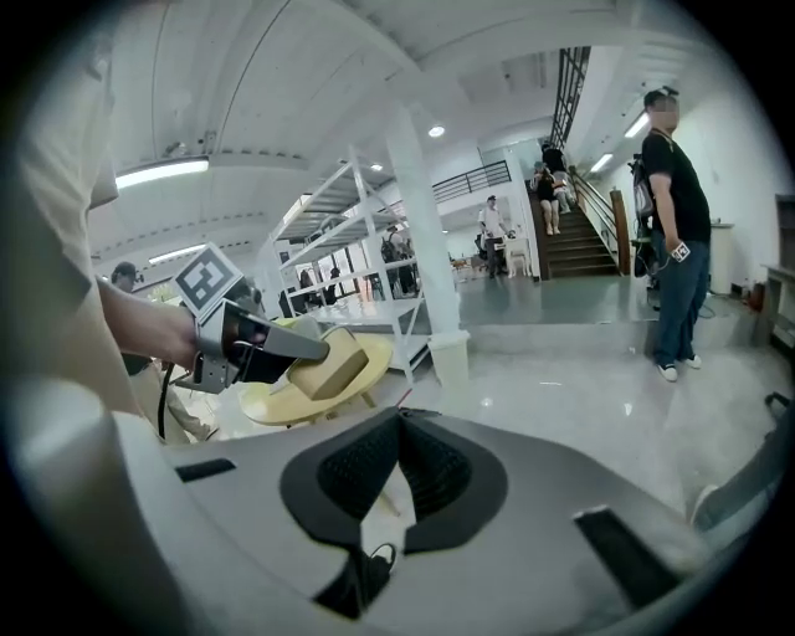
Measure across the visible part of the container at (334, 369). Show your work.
True size ≈ 9.5 cm
Edges: (303, 393), (356, 340)
Size in the image = √((356 - 303)² + (393 - 340)²) = 75 px
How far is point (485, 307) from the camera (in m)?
2.120
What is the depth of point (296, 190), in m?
2.718
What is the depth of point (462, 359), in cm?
134.6
